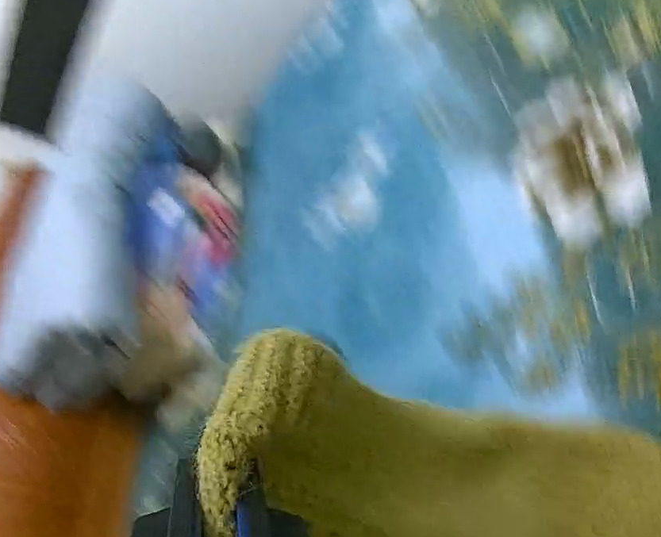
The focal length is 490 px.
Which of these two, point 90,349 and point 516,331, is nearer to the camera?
point 516,331

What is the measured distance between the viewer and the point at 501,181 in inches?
18.94

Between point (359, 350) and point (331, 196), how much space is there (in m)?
0.302

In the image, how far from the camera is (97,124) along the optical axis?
104.4cm

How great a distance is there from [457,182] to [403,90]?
0.792 feet

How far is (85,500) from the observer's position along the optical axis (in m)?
0.960

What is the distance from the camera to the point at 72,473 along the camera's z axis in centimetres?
97.5

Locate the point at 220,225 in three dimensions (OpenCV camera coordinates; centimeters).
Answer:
(-25.8, -10.5, 114.5)

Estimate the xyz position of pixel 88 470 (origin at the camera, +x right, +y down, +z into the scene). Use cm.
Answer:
(-57.8, 49.0, 100.5)

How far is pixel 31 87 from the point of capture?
4.766ft

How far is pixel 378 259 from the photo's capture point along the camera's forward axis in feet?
2.029

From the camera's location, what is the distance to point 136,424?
115.5cm

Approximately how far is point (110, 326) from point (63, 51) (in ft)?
3.756

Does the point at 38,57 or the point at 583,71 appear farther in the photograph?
the point at 38,57

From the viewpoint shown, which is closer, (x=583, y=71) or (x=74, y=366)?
(x=583, y=71)

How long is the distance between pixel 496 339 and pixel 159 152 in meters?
0.990

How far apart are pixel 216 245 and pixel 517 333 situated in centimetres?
83.1

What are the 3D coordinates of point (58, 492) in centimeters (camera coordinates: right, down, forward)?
(-62.6, 52.3, 92.6)

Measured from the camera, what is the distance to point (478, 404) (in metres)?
0.407

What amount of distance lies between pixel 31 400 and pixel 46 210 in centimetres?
49.3

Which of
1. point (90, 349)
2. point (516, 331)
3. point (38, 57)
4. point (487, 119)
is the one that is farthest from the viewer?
point (38, 57)

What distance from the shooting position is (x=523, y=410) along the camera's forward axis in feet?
1.198

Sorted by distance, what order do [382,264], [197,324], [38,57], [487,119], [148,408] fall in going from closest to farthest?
[487,119], [382,264], [197,324], [148,408], [38,57]
